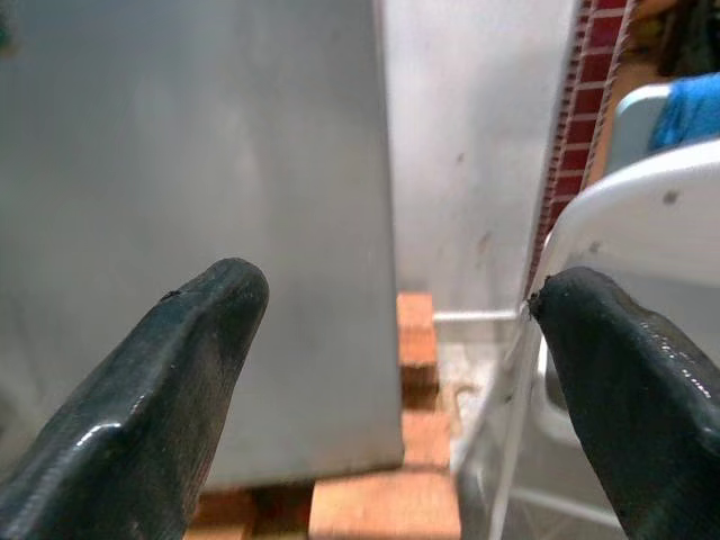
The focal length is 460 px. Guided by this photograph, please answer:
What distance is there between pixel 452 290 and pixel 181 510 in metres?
0.974

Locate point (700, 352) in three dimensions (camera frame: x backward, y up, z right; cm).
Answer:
(-6.6, -1.3, 5.0)

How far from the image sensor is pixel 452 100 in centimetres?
76.0

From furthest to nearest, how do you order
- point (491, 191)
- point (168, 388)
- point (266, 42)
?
point (491, 191)
point (266, 42)
point (168, 388)

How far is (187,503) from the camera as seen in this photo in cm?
7.3

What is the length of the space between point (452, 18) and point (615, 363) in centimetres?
72.8

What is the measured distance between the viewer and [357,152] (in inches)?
13.70

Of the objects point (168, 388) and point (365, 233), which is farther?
point (365, 233)

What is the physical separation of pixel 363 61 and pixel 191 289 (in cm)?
27.0

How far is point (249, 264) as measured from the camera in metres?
0.098

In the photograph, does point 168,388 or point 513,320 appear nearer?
point 168,388

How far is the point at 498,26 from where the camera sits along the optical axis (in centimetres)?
68.2

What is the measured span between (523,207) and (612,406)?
85.6cm

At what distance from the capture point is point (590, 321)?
0.271ft

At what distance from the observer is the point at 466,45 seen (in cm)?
70.3

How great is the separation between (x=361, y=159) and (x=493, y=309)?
2.552 ft

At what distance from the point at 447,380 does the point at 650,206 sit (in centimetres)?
75.6

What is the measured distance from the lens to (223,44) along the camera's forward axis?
298mm

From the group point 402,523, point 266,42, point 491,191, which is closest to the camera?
point 266,42

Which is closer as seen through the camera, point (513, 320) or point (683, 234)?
point (683, 234)

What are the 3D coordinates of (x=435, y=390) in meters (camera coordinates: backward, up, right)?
(-0.854, -0.238, 0.147)

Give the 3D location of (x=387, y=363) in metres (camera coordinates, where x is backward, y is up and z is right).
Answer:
(-0.508, -0.111, 0.033)

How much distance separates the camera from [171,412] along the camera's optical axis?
6.3 centimetres
